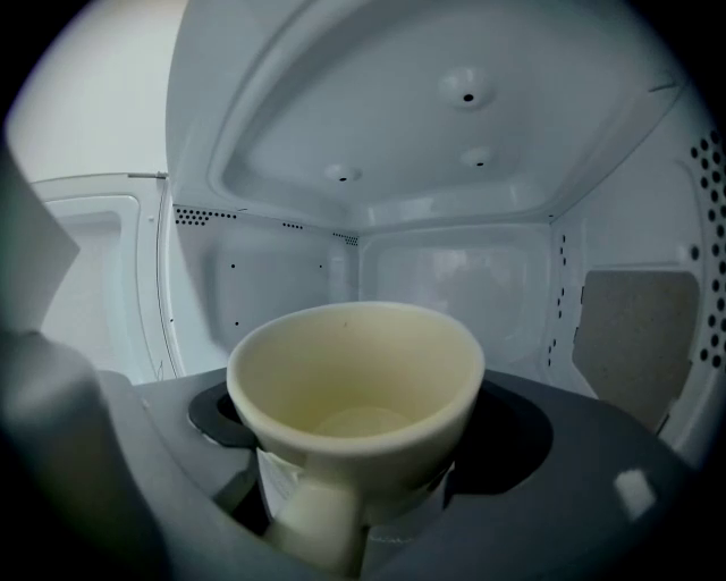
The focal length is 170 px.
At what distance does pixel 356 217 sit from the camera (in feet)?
1.813

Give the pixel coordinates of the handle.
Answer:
(312,528)
